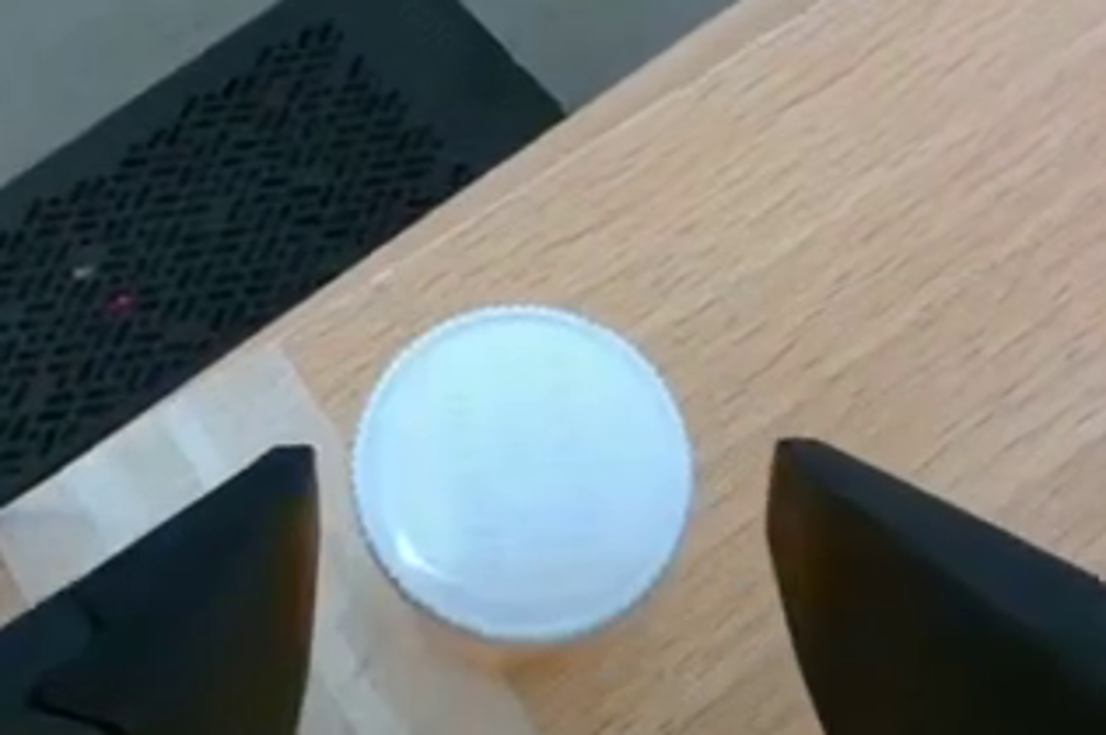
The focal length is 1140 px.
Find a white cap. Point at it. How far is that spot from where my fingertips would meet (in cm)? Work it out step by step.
Where the fingertips would meet: pixel (543, 496), depth ≈ 11.0 cm
White cap: pixel (523, 449), depth ≈ 8.9 cm
Ahead = object depth - fingertip depth = 8.9 - 11.0 = -2.1 cm
Right of the fingertips ≈ -0.3 cm
Down from the fingertips ≈ -0.7 cm
Total distance = sqrt(ahead^2 + right^2 + down^2) = sqrt((-2.1)^2 + (-0.3)^2 + (-0.7)^2) = 2.2 cm
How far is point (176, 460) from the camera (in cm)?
14.6
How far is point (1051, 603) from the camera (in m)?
0.07
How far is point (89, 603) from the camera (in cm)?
7.3
